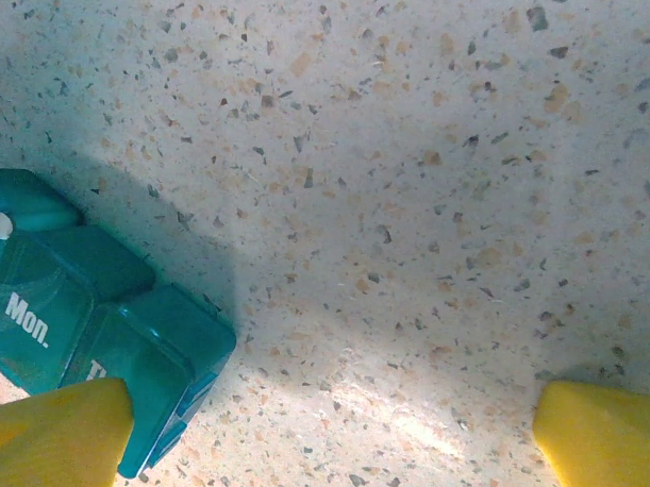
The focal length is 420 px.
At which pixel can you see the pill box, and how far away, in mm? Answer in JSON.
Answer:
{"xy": [86, 304], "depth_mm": 97}

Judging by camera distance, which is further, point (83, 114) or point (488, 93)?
point (83, 114)

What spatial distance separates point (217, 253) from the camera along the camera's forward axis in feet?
0.359

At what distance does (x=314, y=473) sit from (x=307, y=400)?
21mm

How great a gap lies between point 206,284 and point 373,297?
4.5cm

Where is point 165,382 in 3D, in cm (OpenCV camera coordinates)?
(-3.6, 3.1, 9.4)

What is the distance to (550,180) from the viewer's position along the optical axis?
83 millimetres

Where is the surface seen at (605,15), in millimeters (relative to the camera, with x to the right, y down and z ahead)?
(52, -42, 75)

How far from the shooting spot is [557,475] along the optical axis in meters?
0.090

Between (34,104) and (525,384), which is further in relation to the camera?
(34,104)

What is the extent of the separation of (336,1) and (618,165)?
67 millimetres

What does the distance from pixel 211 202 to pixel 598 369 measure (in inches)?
3.80

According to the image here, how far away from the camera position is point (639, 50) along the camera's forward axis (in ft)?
0.245

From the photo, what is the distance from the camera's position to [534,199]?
0.275 feet

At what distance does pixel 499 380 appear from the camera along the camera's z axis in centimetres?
9.2

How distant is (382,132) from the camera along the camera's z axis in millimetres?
91

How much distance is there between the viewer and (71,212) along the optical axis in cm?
11.6

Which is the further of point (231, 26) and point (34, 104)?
point (34, 104)
